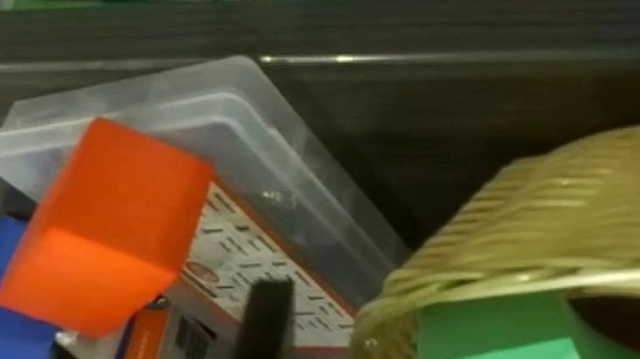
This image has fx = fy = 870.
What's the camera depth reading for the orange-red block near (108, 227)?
Looks like 23 cm.
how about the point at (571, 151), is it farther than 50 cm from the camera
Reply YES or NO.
NO.
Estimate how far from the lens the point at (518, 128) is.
Around 25 cm.
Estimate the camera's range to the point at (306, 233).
Estimated at 28 cm.
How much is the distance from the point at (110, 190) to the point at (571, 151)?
Somewhere around 12 cm.
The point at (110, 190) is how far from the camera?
Maybe 23 cm.
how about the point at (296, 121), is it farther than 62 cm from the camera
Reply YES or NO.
NO.
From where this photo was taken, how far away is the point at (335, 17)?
That's 25 cm.
